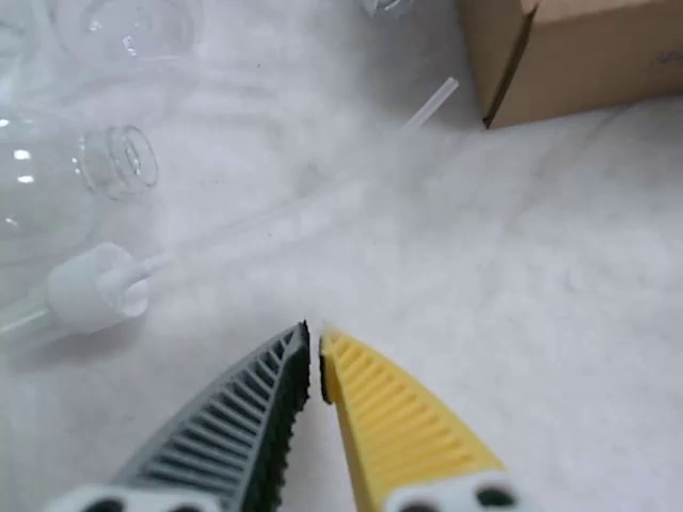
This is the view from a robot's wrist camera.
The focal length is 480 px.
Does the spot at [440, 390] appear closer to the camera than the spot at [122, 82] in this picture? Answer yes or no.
yes
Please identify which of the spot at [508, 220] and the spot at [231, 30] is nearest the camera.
spot at [508, 220]
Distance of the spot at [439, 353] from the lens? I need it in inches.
6.3
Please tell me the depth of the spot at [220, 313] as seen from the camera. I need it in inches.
6.8
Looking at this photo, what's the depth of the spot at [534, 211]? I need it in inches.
6.4
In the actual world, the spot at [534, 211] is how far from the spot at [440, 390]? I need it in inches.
2.7
